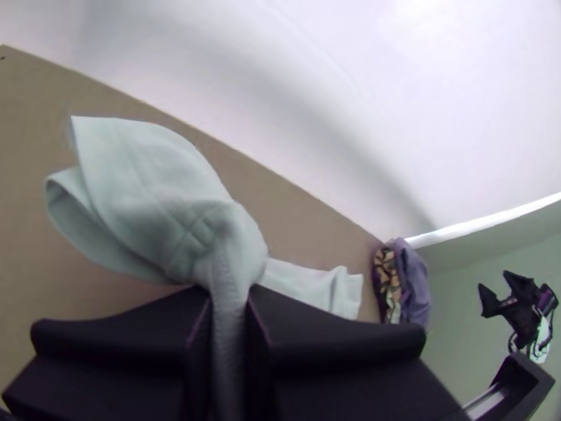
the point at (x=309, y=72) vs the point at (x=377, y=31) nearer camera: the point at (x=377, y=31)
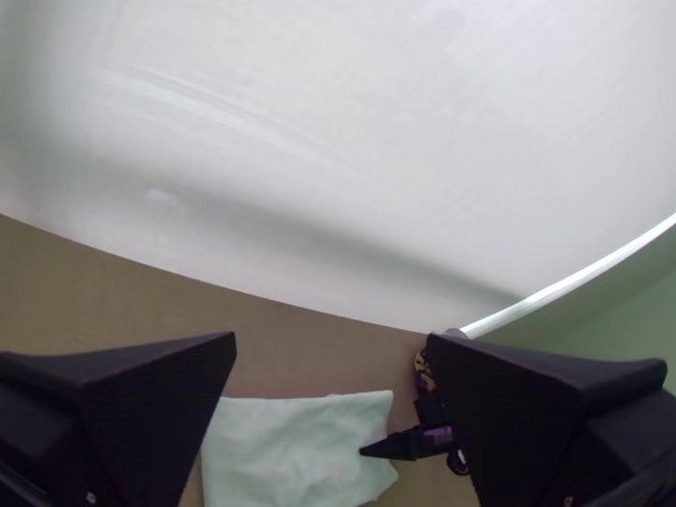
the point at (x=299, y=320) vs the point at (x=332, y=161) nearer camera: the point at (x=332, y=161)
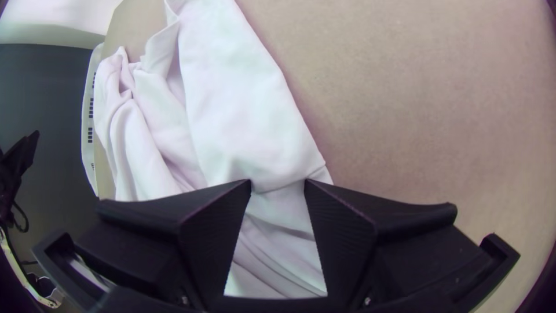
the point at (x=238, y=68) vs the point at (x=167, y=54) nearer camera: the point at (x=238, y=68)
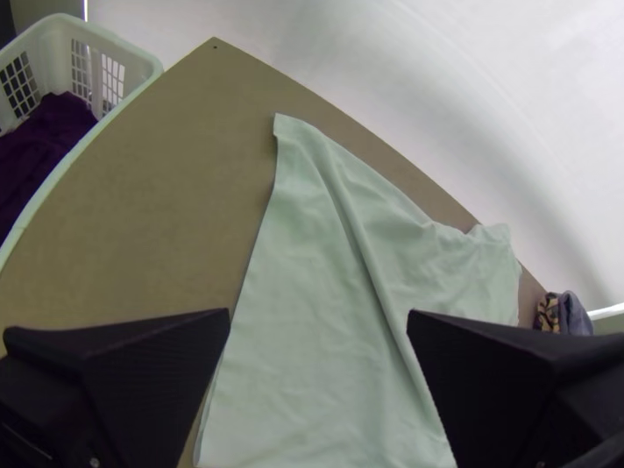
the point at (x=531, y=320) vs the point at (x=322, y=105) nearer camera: the point at (x=322, y=105)
